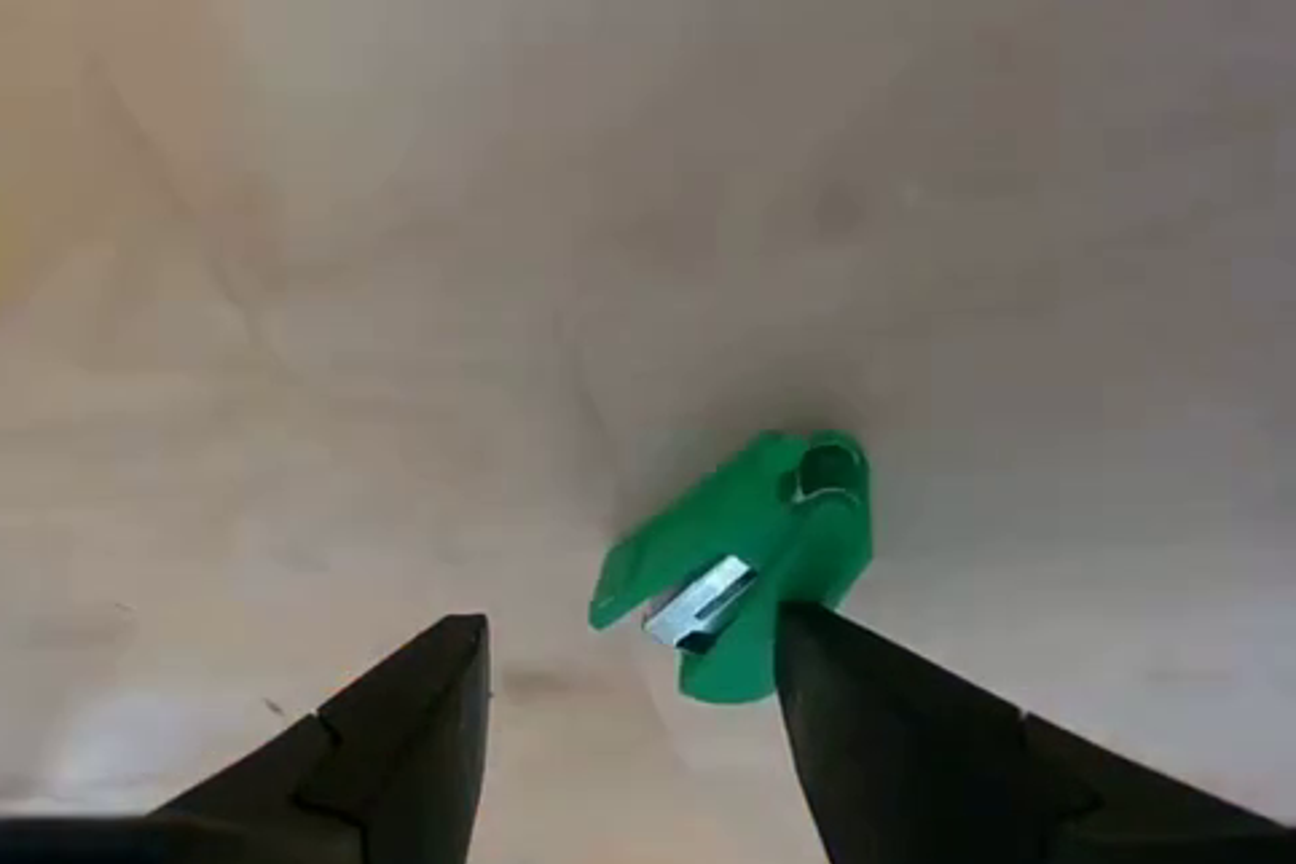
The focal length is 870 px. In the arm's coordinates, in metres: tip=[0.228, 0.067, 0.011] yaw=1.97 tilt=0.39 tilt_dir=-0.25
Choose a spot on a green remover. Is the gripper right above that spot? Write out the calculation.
Green remover: at (744, 567)
Spot straight below the gripper: (643, 588)
Error right in the image ≈ 0.012 m
Error up in the image ≈ 0.006 m
Image right, in the arm's axes = (cos(yaw), sin(yaw)) = (cos(1.97), sin(1.97)) = (-0.389, 0.921)
Image up, in the arm's axes = (-sin(yaw), cos(yaw)) = (-0.921, -0.389)
Move = error right · image right + error up · image up = 0.012 · (-0.389, 0.921) + 0.006 · (-0.921, -0.389) = (-0.010, 0.009) m
Goal = tip + move = (0.228, 0.067) + (-0.010, 0.009) = (0.218, 0.076) m
Length of the move = √((-0.010)² + 0.009²) = 0.013 m
Lined up (within 0.02 m)? 0.013 < 0.02, so yes
